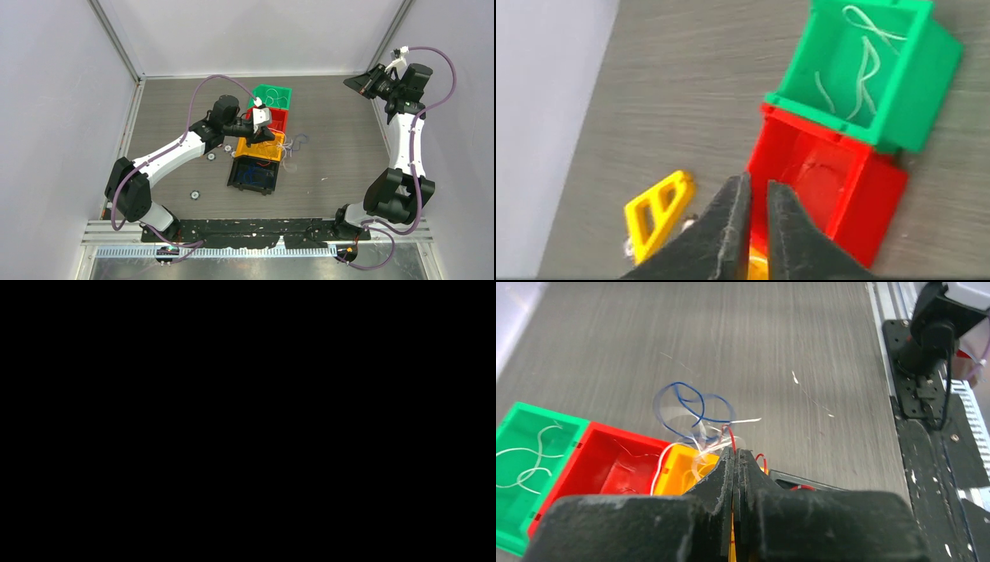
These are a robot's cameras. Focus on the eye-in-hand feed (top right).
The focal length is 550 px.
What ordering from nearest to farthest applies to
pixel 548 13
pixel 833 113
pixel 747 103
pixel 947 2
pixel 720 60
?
pixel 947 2, pixel 833 113, pixel 747 103, pixel 720 60, pixel 548 13

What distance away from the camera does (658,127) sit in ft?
2.652

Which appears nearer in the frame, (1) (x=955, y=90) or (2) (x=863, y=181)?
(2) (x=863, y=181)

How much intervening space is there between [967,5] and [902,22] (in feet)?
0.226

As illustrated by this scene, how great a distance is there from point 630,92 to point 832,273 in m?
0.845

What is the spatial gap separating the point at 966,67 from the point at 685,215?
386 millimetres

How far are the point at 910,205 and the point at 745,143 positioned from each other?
0.237 metres

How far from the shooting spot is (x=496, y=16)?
0.958 meters

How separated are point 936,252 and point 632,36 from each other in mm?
670

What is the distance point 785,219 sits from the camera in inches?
4.33

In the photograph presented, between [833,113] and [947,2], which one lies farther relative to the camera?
[833,113]

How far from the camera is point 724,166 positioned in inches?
26.45

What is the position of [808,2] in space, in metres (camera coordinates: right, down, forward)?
(0.078, -0.161, 0.641)

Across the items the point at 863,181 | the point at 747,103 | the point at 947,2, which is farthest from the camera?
the point at 747,103

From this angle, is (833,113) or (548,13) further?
(548,13)

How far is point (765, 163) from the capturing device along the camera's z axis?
57.3 centimetres

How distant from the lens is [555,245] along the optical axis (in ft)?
3.095

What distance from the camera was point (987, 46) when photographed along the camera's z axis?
1.498 feet

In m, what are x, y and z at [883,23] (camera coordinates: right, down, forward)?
(0.130, -0.107, 0.498)

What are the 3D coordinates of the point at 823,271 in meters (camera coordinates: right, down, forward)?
(0.012, 0.020, 0.084)

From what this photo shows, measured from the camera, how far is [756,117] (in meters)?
0.651

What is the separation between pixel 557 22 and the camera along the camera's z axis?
1.026 m

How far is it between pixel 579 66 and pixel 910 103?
2.522 feet
